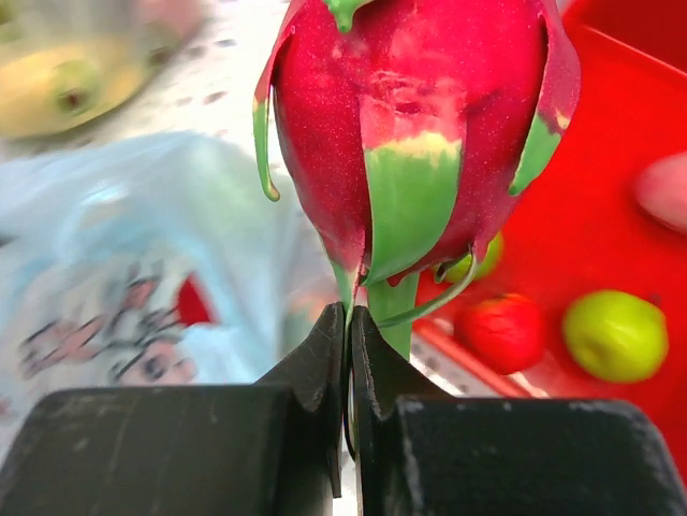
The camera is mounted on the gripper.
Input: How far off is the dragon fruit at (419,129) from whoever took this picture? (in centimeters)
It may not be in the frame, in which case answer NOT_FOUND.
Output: 9.4 centimeters
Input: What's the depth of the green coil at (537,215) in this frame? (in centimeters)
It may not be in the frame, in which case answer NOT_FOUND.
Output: NOT_FOUND
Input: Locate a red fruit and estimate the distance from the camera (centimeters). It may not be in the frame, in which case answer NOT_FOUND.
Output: (503,332), 33.4 centimeters
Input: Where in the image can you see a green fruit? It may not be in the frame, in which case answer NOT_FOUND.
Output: (614,334)
